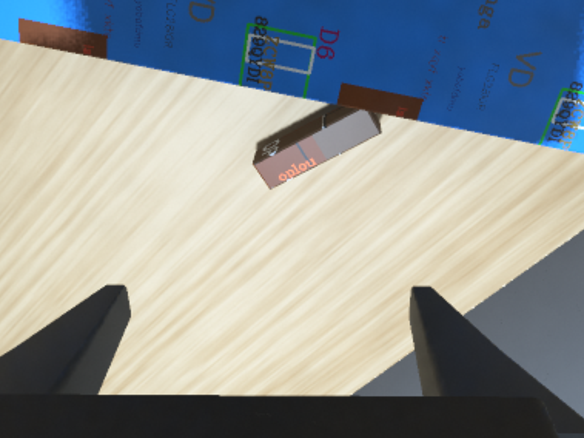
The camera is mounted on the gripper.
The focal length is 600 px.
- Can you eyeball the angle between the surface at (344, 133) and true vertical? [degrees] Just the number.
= 90
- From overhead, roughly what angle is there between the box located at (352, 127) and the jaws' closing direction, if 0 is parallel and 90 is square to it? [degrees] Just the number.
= 30
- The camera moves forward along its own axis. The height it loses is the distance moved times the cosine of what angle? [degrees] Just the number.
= 31
